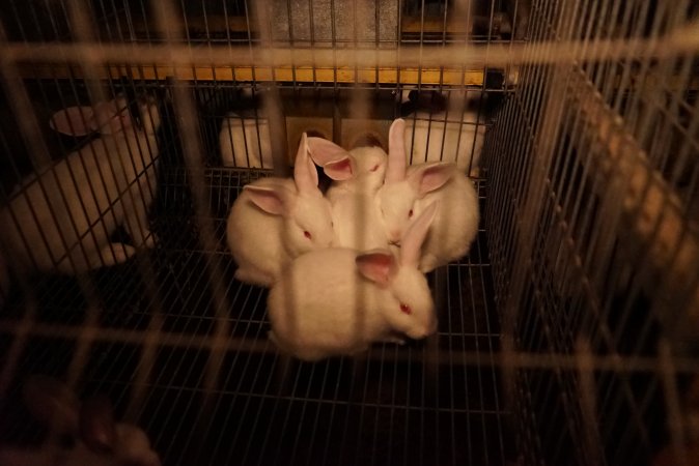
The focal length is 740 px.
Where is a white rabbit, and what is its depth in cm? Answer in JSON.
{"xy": [353, 298], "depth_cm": 111.2}
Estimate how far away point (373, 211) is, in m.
1.287
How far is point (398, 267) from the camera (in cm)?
112.9
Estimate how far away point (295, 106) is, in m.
1.577
